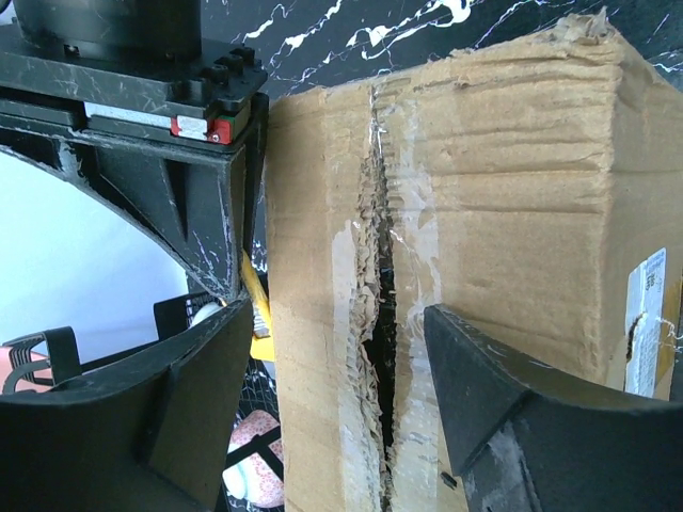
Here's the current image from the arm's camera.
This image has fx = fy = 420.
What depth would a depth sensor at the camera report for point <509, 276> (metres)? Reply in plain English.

Roughly 0.123m from the viewpoint.

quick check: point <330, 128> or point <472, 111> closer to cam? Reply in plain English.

That would be point <472, 111>.

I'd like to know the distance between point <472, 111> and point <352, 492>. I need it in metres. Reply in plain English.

It comes to 0.161m.

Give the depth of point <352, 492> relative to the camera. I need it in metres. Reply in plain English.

Roughly 0.182m from the viewpoint.

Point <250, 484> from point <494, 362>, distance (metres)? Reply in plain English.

Best guess: 0.466m.

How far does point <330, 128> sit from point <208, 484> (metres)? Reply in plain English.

Roughly 0.127m.

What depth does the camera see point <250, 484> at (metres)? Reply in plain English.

Looks like 0.470m.

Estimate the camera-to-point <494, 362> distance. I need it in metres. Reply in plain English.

About 0.091m from the camera.

